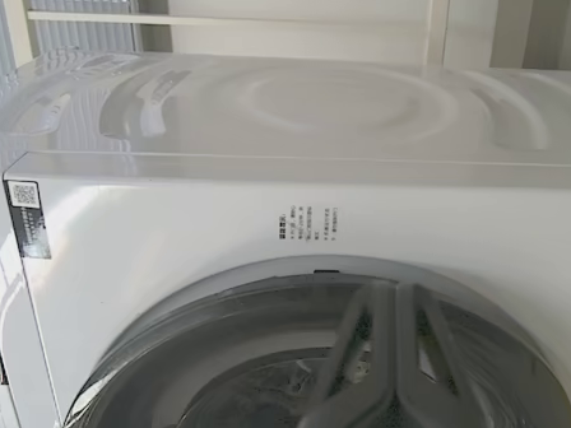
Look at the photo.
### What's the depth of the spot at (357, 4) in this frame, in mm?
1186 millimeters.

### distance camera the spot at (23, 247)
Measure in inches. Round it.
20 inches.

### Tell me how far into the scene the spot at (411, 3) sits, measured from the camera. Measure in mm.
1176 millimeters.

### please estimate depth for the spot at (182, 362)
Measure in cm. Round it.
51 centimeters.

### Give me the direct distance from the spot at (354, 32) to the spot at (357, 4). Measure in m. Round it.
0.05 meters.

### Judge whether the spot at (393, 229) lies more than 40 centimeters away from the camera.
Yes.

